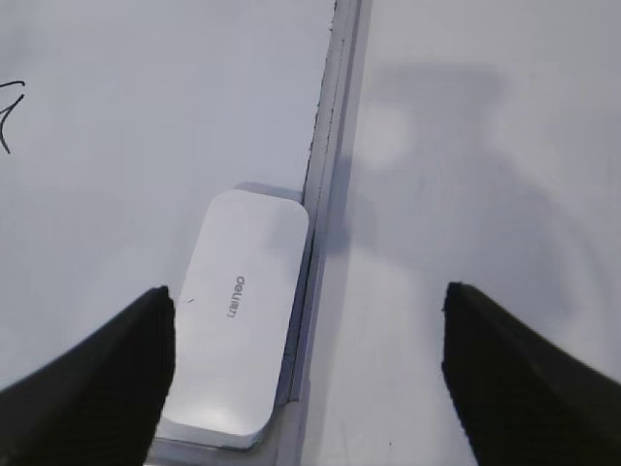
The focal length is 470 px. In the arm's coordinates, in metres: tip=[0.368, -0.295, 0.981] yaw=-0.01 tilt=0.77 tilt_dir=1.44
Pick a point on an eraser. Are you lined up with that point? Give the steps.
Eraser: at (240, 312)
Spot straight below the gripper: (273, 349)
Gap right in the image: about -0.018 m
Gap up in the image: about 0.019 m
Image right, in the arm's axes = (cos(yaw), sin(yaw)) = (cos(-0.01), sin(-0.01)) = (1.000, -0.010)
Image up, in the arm's axes = (-sin(yaw), cos(yaw)) = (0.010, 1.000)
Move = gap right * image right + gap up * image up = -0.018 * (1.000, -0.010) + 0.019 * (0.010, 1.000) = (-0.018, 0.019) m
Goal = tip + move = (0.368, -0.295) + (-0.018, 0.019) = (0.350, -0.276) m
Distance to move = sqrt((-0.018)^2 + 0.019^2) = 0.026 m
Lined up (within 0.02 m)? 0.026 >= 0.02, so no
